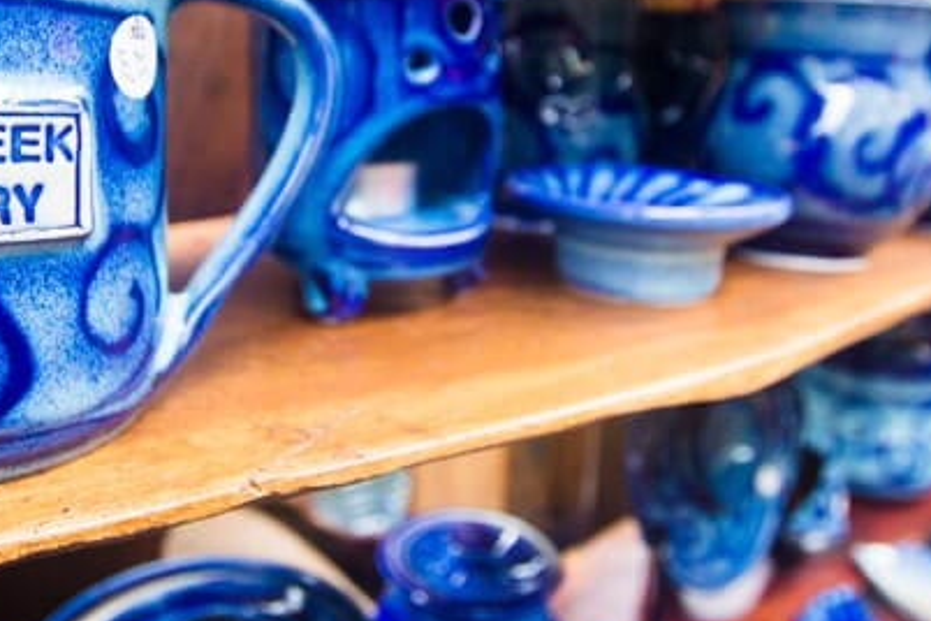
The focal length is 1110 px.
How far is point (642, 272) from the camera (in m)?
0.383
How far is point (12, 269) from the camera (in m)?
0.235
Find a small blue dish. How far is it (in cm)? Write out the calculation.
Location: (644, 225)
Endpoints: (508, 193), (786, 218)
Span in pixels = √((786 - 508)² + (218 - 193)²) = 279 px
True span ≈ 9.7 cm
Depth = focal length · true span / span in pixels = 1110 · 9.7 / 279 = 38.6 cm
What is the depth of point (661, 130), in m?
0.534
